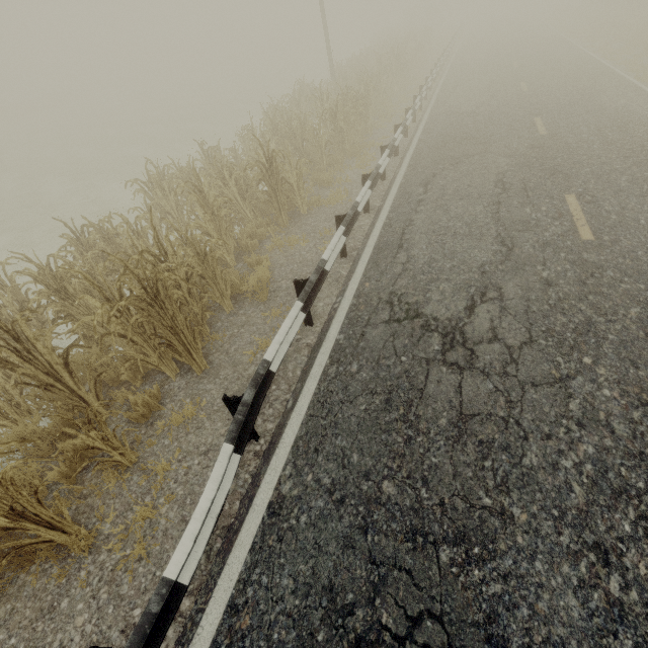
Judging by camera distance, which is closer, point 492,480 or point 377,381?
point 492,480

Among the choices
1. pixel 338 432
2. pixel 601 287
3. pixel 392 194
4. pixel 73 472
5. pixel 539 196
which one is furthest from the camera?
pixel 392 194

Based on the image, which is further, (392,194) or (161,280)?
(392,194)

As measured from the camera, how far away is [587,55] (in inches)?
664

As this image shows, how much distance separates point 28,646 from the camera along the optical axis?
112 inches

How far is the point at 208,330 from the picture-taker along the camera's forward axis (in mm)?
5543

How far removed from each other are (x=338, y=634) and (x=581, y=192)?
26.9 ft

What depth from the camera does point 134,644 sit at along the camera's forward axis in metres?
2.00

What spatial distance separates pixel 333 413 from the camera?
386cm

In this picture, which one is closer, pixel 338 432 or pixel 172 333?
pixel 338 432

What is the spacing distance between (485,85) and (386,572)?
19.2 meters

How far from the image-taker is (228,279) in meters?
5.48

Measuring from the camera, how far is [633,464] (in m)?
2.91

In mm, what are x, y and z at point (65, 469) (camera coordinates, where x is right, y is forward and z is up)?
(-3092, 3873, -1737)

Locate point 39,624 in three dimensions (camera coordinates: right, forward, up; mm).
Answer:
(-2594, 2959, -2742)

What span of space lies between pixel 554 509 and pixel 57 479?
5.13m

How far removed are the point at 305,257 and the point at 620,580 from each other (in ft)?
20.2

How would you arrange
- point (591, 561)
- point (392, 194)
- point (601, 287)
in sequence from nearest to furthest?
point (591, 561) → point (601, 287) → point (392, 194)

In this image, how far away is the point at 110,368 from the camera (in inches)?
213

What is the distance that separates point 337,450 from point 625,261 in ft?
16.7
